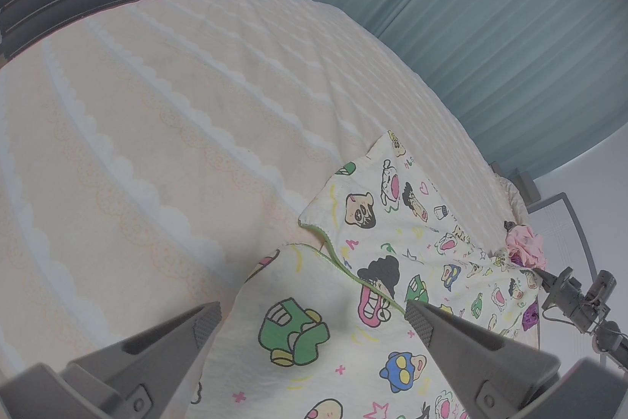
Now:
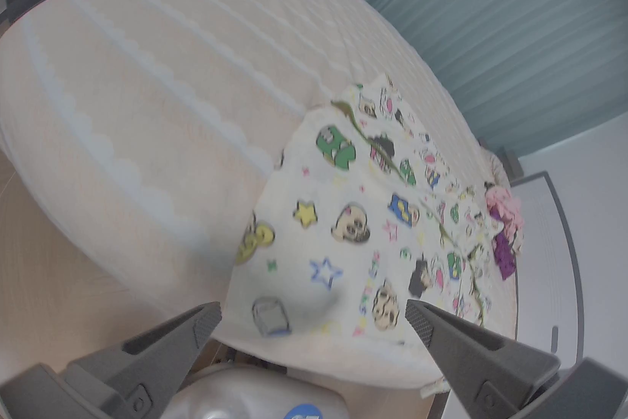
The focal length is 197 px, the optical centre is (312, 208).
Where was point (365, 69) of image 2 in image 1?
[361, 129]
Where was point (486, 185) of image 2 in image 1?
[507, 226]
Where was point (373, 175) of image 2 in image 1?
[359, 342]
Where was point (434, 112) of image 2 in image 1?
[449, 157]
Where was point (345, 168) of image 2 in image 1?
[314, 359]
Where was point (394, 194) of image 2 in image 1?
[391, 352]
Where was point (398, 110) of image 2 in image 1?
[407, 185]
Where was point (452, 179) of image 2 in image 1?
[476, 256]
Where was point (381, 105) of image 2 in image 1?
[383, 191]
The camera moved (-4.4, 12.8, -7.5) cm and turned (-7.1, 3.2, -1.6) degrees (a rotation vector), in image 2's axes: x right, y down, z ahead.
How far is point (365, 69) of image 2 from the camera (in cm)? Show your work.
Match in image 1: (361, 129)
Lens distortion: too large to triangulate
Depth by eye: about 33.2 cm
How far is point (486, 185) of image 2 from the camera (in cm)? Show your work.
Match in image 1: (507, 226)
Lens distortion: too large to triangulate
Depth by eye: about 76.6 cm
